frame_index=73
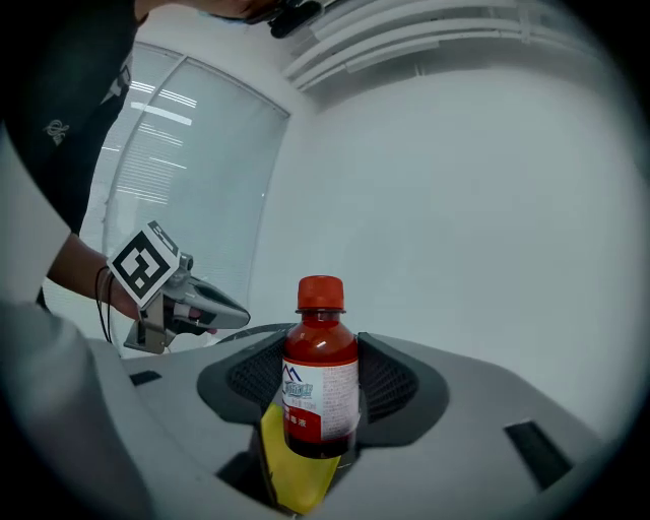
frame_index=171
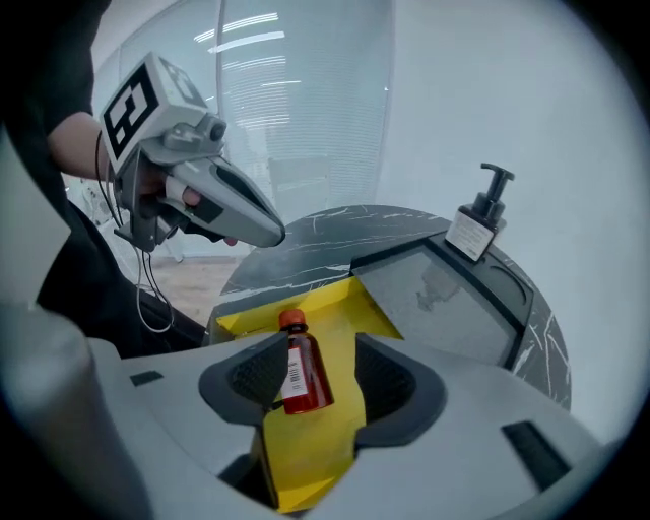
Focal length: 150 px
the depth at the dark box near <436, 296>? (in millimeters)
Around 160 millimetres.

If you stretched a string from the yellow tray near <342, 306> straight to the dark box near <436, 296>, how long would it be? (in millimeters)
Around 122 millimetres.

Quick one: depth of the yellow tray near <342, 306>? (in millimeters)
Around 202 millimetres.

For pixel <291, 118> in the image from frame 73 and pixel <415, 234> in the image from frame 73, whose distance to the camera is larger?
Pixel <291, 118> in the image from frame 73.

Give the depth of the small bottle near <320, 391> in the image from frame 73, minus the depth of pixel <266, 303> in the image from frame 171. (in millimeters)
-148 millimetres.

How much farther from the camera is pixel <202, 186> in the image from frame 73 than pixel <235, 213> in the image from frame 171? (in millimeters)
754 millimetres.

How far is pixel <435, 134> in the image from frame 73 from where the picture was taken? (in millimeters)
Around 630 millimetres.

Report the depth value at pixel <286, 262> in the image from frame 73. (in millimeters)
Around 1193 millimetres.

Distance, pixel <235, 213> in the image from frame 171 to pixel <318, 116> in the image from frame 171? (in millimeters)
Around 1119 millimetres.

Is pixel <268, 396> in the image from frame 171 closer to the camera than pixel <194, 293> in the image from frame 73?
Yes.

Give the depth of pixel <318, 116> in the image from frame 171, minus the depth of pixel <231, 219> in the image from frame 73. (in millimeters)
-279 millimetres.

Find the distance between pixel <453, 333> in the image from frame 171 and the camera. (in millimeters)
Around 122 millimetres.

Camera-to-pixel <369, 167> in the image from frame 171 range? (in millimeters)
Around 1033 millimetres.

